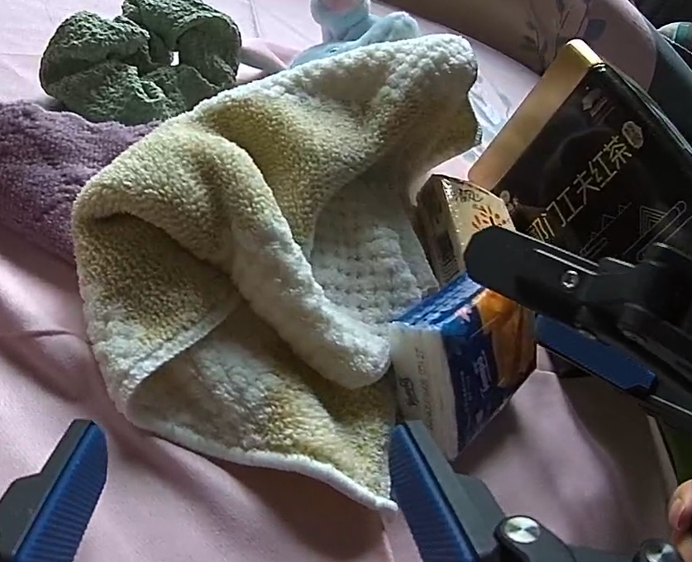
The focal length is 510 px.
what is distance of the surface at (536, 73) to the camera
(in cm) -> 64.6
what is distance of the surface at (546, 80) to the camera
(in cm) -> 26.6
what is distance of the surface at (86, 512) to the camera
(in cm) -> 9.2
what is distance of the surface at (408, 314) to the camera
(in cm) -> 17.5
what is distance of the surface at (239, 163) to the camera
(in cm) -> 15.0
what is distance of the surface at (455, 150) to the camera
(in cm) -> 27.4
